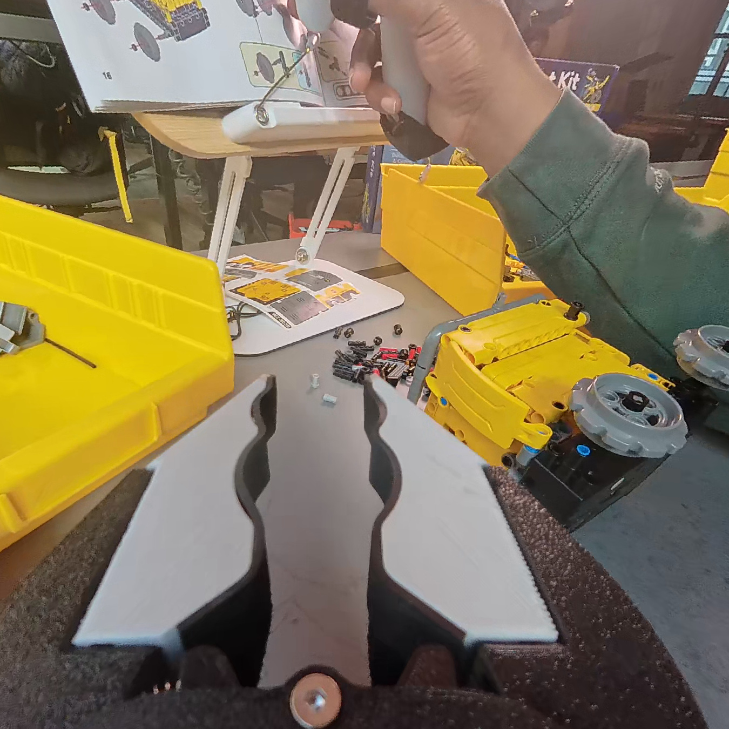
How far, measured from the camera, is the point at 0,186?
180.6 centimetres

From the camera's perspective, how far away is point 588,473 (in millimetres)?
172

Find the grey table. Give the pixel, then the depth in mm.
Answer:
(707, 608), 208 mm

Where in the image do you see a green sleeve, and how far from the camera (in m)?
(651, 255), 0.291 m

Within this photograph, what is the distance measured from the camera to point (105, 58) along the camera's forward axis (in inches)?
9.03

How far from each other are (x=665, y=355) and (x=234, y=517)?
0.312 m

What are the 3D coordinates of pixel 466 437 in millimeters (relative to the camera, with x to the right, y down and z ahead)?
(53, 42, 234)

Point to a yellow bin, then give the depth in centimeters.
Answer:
[34,412], 26.2 centimeters

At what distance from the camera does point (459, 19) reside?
272 millimetres

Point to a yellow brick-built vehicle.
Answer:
[517, 384]

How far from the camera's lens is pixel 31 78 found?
5.938ft

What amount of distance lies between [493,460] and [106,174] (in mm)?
2302

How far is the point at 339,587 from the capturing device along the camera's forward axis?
19.1 centimetres

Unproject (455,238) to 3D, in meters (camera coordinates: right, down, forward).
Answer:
(0.088, -0.119, 0.469)

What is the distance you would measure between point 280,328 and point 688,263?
11.54 inches

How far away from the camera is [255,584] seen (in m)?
0.065

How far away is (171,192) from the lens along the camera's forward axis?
1.892 metres
